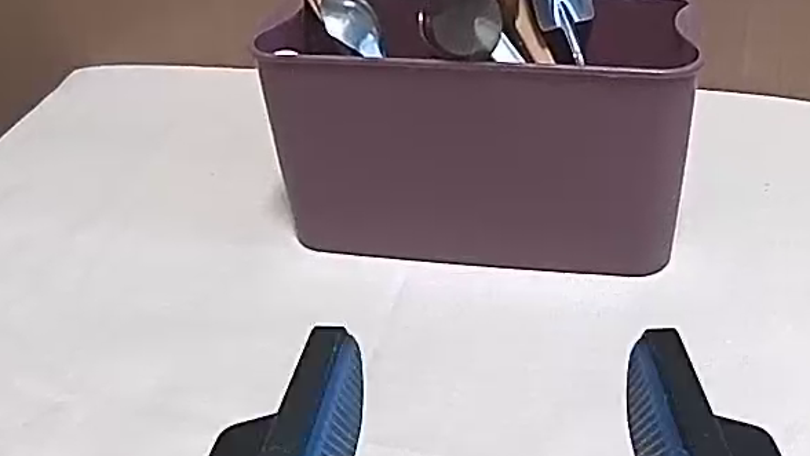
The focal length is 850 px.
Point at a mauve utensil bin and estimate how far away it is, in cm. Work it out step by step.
Pixel: (424, 159)
Opposite edges: (268, 114), (687, 136)
Apparent span = √((687 − 268)² + (136 − 114)²) = 420 px
Real span ≈ 17.6 cm
Depth = focal length × real span / apparent span = 850 × 17.6 / 420 = 35.6 cm
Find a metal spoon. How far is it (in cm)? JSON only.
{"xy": [463, 22], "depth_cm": 36.3}
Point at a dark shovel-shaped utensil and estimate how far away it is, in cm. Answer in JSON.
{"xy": [562, 3], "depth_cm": 37.2}
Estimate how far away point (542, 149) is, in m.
0.343
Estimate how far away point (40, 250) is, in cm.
39.2
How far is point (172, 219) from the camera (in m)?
0.416
